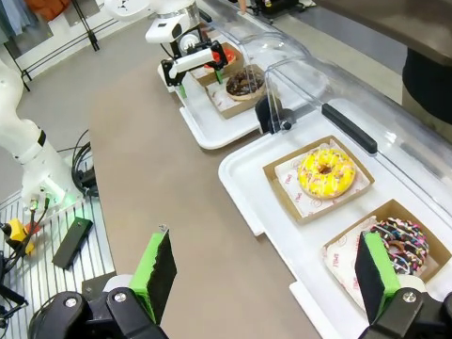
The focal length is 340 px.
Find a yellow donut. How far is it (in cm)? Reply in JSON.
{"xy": [327, 170], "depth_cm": 55.4}
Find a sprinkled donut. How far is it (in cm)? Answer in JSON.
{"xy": [406, 245], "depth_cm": 41.5}
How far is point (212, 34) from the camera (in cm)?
105.4
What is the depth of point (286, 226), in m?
0.53
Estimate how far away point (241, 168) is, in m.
0.62
